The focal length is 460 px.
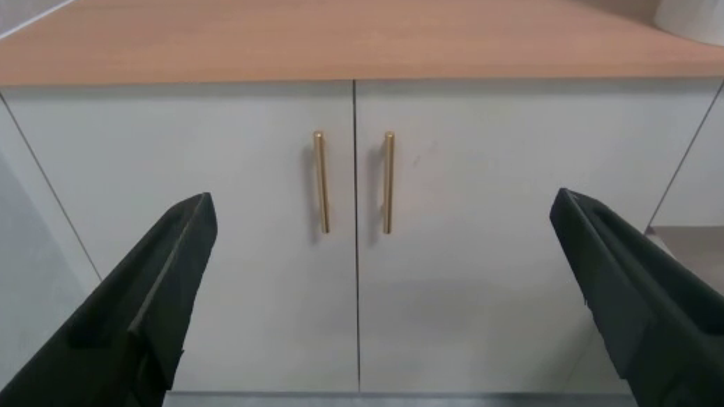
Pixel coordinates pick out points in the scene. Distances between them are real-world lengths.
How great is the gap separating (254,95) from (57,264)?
415mm

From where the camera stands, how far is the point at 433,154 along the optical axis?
55.7 cm

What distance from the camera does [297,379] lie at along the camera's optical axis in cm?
87.1

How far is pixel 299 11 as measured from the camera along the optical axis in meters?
0.66

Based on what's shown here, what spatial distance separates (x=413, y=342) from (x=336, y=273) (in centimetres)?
22.0

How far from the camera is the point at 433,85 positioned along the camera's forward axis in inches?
19.78

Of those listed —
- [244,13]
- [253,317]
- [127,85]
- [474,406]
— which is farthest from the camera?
[474,406]

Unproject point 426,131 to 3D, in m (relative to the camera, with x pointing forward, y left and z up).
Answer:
(0.537, -0.074, 0.083)

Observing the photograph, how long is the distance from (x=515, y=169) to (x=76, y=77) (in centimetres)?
51.2

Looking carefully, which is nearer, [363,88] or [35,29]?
[363,88]

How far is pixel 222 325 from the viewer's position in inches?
30.15

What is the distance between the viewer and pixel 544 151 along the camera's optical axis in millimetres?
555

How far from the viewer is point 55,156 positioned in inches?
22.14

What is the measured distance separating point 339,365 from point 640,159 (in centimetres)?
59.3

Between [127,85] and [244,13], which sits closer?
[127,85]

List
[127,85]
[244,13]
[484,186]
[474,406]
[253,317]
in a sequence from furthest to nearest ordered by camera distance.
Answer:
[474,406], [253,317], [244,13], [484,186], [127,85]

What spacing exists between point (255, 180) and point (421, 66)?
0.25 meters

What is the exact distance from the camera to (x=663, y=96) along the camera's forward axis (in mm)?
513

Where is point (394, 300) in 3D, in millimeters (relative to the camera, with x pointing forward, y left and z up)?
(729, -51, -156)

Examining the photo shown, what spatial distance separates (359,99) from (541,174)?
0.818ft

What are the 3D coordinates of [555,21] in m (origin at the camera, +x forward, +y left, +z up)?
(0.610, -0.252, 0.236)

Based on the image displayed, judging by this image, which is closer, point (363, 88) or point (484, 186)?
point (363, 88)

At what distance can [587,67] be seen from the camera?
0.48 meters
